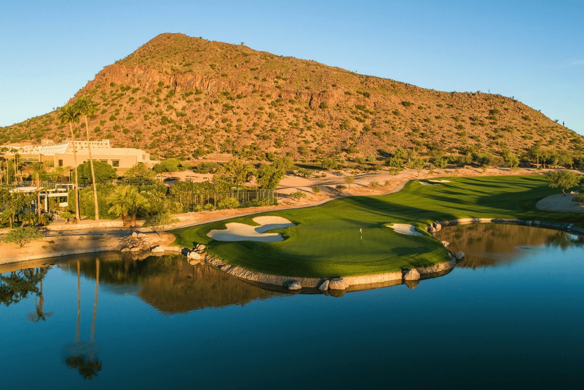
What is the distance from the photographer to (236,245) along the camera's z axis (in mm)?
37625

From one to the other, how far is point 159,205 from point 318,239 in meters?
19.3

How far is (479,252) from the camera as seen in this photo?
39875mm

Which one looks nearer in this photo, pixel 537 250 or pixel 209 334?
pixel 209 334

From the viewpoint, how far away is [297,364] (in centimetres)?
1914

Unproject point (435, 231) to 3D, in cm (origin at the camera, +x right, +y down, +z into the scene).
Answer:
(1584, 399, 4928)

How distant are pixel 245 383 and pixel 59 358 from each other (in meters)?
8.80

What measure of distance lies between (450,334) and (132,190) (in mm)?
34464

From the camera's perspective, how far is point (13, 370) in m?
18.6

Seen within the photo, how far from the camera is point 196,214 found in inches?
2028

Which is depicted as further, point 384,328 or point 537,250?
point 537,250

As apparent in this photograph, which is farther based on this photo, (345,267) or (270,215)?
(270,215)

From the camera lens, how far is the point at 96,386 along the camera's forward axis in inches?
685

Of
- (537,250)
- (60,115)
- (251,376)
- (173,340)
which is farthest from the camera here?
(60,115)

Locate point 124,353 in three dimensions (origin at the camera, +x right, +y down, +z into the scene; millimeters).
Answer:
(-7521, 7127, 20125)

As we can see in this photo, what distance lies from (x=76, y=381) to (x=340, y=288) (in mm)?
16010

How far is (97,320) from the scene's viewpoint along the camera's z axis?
2425cm

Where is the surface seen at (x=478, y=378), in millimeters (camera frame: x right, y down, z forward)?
(7464, 7308, 17891)

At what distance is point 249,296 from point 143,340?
7.73 meters

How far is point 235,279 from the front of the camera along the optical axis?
1236 inches

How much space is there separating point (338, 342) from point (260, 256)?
13927 mm

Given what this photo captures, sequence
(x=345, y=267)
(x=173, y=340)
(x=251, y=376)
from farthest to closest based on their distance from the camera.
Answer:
(x=345, y=267) > (x=173, y=340) > (x=251, y=376)

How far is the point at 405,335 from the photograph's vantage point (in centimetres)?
2205
